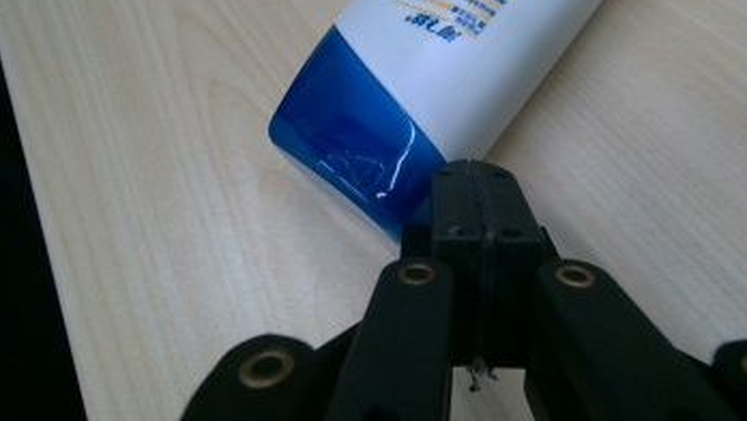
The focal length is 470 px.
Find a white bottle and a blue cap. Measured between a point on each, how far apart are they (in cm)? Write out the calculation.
White bottle: at (447, 39), depth ≈ 12.0 cm
Blue cap: at (342, 125), depth ≈ 12.0 cm
Gap across the image ≈ 3.5 cm
Depth gap = 12.0 - 12.0 = 0.0 cm
Total distance = √(gap across the image² + depth gap²) = √(3.5² + 0.0²) = 3.5 cm
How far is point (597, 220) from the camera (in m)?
0.12
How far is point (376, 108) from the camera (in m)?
0.12
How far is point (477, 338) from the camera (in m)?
0.08
